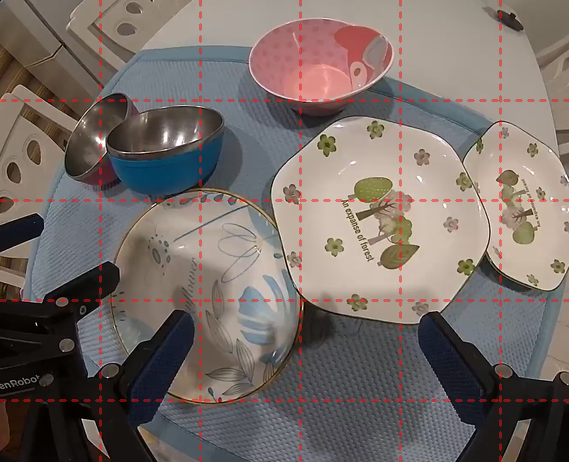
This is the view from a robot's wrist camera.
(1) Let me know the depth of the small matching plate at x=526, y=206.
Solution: ~20.8 centimeters
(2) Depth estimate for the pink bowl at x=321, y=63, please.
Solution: ~28.0 centimeters
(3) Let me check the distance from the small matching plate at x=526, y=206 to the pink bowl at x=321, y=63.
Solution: ~29.7 centimeters
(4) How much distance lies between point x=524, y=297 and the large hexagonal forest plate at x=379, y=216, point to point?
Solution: ~18.8 centimeters
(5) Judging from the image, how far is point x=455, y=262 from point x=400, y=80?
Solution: ~22.1 centimeters
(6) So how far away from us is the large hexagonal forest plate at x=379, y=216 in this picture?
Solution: ~23.2 centimeters
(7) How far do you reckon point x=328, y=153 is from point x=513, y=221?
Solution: ~21.4 centimeters
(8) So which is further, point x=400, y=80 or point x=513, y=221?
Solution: point x=400, y=80
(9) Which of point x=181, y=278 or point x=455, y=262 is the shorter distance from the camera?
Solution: point x=455, y=262
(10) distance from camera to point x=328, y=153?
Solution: ~24.0 centimeters
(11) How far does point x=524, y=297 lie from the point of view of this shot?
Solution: ~18.9 centimeters
